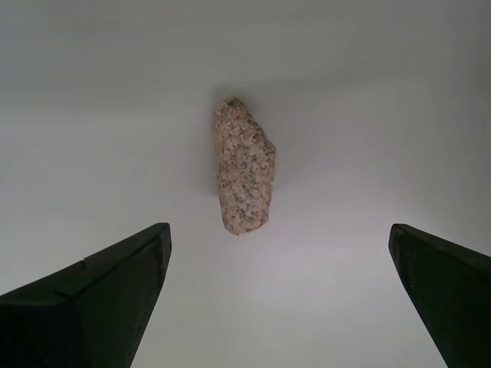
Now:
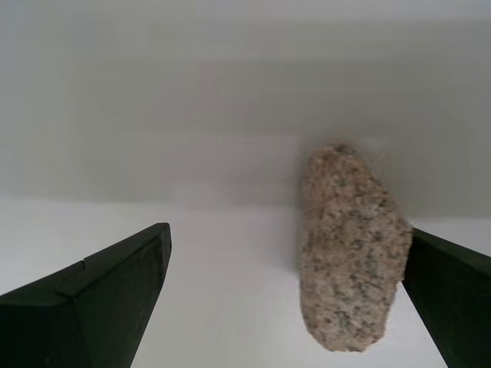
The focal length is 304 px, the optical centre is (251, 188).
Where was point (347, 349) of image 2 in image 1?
[245, 231]
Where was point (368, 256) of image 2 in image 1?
[250, 171]
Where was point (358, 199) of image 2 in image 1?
[242, 136]
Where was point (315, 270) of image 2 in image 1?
[223, 187]
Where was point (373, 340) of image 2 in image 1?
[260, 222]
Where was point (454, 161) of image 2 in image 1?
[314, 103]
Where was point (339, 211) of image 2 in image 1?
[232, 145]
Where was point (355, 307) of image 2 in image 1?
[247, 204]
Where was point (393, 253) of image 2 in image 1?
[263, 166]
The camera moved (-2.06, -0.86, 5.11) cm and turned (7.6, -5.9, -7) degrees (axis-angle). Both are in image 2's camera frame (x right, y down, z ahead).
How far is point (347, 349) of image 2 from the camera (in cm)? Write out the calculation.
Same point in image 1: (245, 231)
Lens distortion: small
Without the rotation = (245, 231) rotated by (-7.6, 5.9, 7) degrees = (269, 274)
Shift in x = 269 - 347 = -78 px
Pixels from centre = 269 - 251 = 18 px
Depth = (focal length × move right - pixels from centre × move ahead) / shift = (304 × (-2.06) - 18 × 5.11) / (-78) = (-626.24 - 91.98) / (-78) = -718.22 / (-78) = 9.2 cm
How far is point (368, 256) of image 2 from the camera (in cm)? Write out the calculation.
Same point in image 1: (250, 171)
Lens distortion: small
Without the rotation = (250, 171) rotated by (-7.6, 5.9, 7) degrees = (281, 213)
Shift in x = 281 - 368 = -87 px
Pixels from centre = 281 - 251 = 30 px
Depth = (focal length × move right - pixels from centre × move ahead) / shift = (304 × (-2.06) - 30 × 5.11) / (-87) = (-626.24 - 153.3) / (-87) = -779.54 / (-87) = 9.0 cm
